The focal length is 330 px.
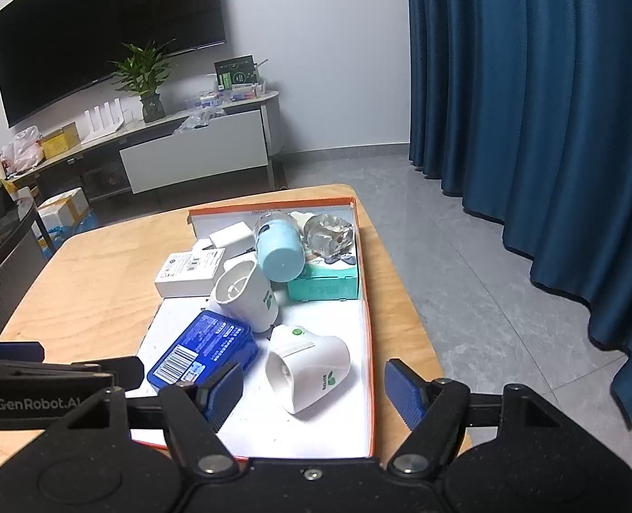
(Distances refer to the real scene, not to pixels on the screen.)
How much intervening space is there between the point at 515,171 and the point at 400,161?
2.706 ft

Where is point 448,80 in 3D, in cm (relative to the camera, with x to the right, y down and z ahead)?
(54.1, -73.7, 117.2)

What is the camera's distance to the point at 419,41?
1.245 metres

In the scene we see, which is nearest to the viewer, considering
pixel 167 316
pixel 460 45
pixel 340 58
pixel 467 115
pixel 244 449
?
pixel 244 449

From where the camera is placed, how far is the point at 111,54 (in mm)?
1197

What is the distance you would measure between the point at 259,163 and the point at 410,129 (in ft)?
2.678

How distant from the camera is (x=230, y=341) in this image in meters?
0.262

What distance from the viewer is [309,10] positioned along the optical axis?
1.303 m

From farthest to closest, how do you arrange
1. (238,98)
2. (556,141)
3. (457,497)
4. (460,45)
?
(238,98)
(460,45)
(556,141)
(457,497)

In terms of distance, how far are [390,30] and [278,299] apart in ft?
5.361

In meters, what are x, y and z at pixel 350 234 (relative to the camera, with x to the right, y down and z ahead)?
(0.036, -0.023, 0.355)

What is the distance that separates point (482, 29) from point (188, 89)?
4.415ft

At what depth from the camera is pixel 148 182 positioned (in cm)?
123.5

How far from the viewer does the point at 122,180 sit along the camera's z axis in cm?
137.2

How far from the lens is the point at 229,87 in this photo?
1407 mm

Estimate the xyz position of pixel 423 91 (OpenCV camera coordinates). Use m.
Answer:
(0.496, -0.776, 1.369)

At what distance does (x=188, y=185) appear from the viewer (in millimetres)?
1683

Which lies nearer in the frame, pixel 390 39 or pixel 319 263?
pixel 319 263

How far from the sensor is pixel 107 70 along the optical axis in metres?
1.236

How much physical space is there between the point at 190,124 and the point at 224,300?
1.108 m

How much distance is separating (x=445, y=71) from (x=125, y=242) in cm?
137.1

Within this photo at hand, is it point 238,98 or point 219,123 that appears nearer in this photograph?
point 219,123

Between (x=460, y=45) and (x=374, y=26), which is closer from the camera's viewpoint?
(x=460, y=45)
